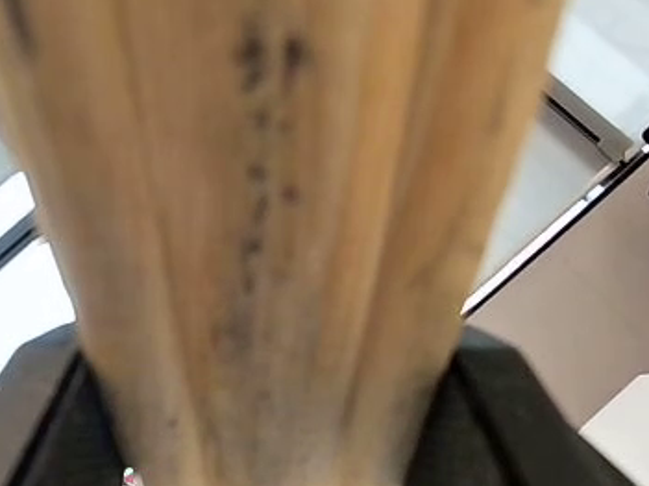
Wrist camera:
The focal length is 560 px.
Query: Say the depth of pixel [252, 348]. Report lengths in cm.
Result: That's 6.5 cm.
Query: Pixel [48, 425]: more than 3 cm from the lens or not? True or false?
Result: True
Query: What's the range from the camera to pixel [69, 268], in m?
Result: The camera is 0.060 m from pixel [69, 268].
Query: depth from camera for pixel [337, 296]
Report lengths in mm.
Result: It's 64 mm away.
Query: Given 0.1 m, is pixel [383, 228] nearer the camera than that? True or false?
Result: True
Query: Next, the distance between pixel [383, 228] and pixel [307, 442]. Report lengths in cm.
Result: ~3.2 cm
